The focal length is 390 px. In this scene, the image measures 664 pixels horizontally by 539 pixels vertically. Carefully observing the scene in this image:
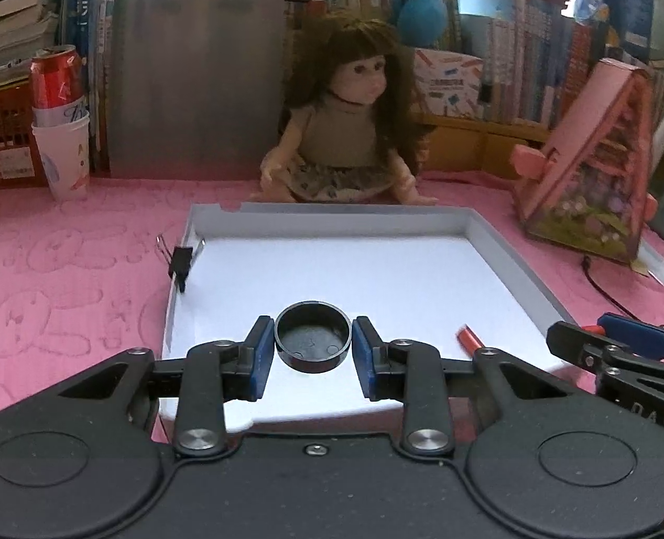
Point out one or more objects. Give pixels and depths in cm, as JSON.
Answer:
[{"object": "red can", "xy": [57, 82], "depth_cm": 30.2}, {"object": "black round cap", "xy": [313, 337], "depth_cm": 16.2}, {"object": "white paper cup", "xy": [63, 161], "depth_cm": 36.0}, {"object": "desk", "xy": [19, 299], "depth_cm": 25.1}, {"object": "doll", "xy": [349, 127], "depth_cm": 42.6}, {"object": "shallow tray", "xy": [507, 263], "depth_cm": 35.6}]

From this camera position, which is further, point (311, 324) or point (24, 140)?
point (24, 140)

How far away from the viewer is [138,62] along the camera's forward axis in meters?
0.394

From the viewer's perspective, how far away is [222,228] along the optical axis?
0.360m

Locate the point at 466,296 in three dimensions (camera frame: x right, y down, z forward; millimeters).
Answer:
(120, 25, 338)

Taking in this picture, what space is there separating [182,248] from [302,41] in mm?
268

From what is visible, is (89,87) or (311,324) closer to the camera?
(311,324)

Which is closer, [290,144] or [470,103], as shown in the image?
[290,144]

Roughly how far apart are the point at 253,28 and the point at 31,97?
11.17 inches

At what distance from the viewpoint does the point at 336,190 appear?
0.449 meters

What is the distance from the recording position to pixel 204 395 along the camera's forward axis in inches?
3.01

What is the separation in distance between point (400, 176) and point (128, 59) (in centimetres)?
36.7

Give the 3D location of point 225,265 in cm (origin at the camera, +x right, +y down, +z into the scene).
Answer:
(-9.2, -0.2, 32.9)

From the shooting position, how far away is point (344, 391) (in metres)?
0.244

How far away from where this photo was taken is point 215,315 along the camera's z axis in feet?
0.916

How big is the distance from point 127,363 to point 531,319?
32.8cm

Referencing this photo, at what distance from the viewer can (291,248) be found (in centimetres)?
36.3

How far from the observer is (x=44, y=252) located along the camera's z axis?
30.6 cm
